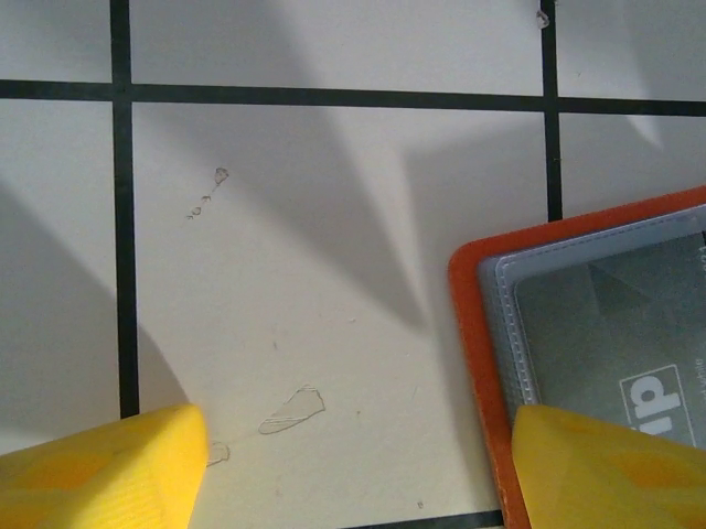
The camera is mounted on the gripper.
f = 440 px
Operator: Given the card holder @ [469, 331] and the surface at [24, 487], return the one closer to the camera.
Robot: The surface at [24, 487]
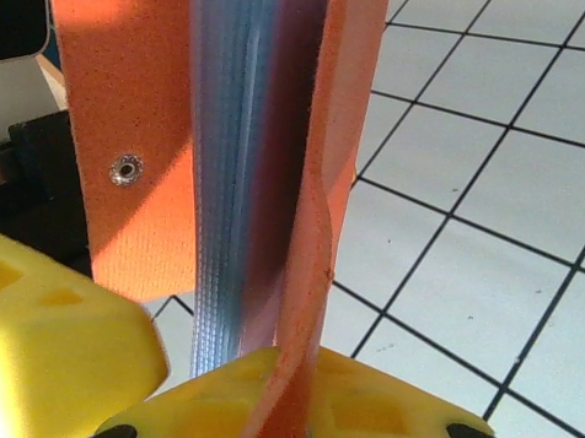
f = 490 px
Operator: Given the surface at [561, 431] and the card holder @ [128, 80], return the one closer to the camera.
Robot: The card holder @ [128, 80]
